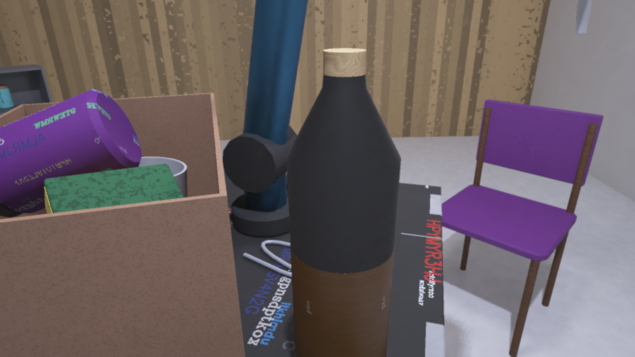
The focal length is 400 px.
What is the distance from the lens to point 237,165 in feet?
1.997

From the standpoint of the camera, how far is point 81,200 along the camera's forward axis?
32.4cm

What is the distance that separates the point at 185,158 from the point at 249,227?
0.150 metres

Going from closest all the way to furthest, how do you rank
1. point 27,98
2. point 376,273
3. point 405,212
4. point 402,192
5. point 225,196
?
point 225,196
point 376,273
point 405,212
point 402,192
point 27,98

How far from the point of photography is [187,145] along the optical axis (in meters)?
0.628

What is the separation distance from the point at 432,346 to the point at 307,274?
20.8cm

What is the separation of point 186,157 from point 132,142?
20.7 centimetres

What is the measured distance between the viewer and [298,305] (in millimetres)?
337

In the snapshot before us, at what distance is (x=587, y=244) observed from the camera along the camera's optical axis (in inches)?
85.97

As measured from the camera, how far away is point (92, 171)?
0.382 metres

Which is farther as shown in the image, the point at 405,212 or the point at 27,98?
the point at 27,98

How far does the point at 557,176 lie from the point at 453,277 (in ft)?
2.224

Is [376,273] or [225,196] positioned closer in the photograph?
[225,196]

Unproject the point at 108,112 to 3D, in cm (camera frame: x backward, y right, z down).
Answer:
(-39.7, -20.8, -6.5)

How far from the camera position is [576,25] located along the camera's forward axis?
0.436 metres

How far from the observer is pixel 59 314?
0.906 feet

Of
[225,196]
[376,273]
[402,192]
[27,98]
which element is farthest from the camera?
[27,98]

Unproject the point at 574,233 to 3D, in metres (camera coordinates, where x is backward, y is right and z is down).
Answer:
(-2.294, 1.482, 0.317)

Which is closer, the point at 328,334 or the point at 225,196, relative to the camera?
the point at 225,196

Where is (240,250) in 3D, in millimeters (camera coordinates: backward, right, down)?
(-606, -117, 110)

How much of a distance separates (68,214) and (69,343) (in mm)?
105

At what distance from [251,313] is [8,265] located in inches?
10.89

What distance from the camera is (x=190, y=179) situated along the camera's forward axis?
2.134 ft
